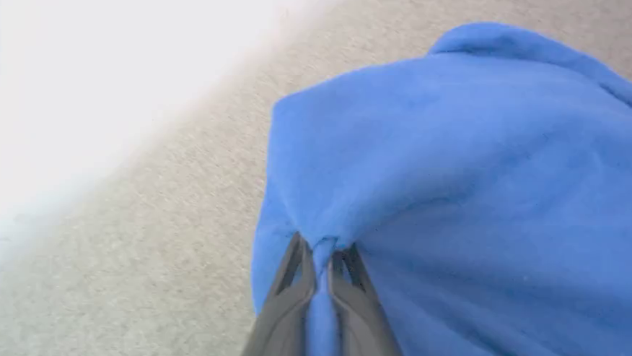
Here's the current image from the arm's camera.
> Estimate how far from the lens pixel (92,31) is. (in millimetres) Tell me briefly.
The estimated depth of pixel (92,31) from the camera is 276 mm.
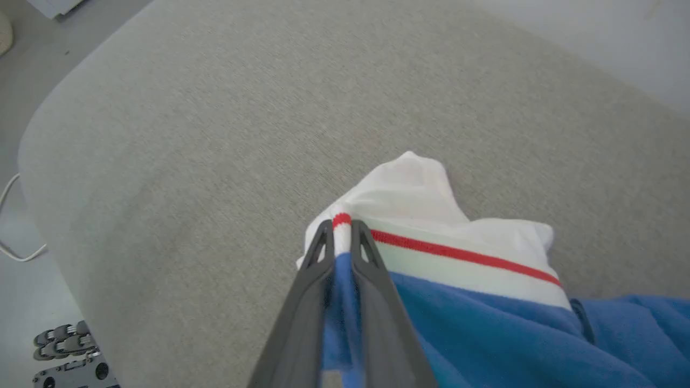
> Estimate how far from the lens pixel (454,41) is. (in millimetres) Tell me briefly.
The estimated depth of pixel (454,41) from the camera is 252 mm.
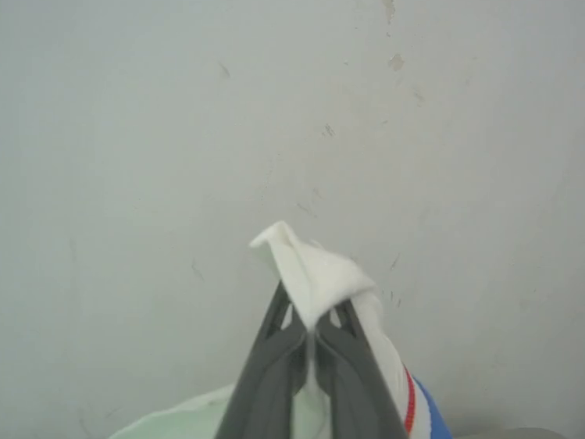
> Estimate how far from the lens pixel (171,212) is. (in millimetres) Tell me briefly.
The estimated depth of pixel (171,212) from the camera is 426 mm.
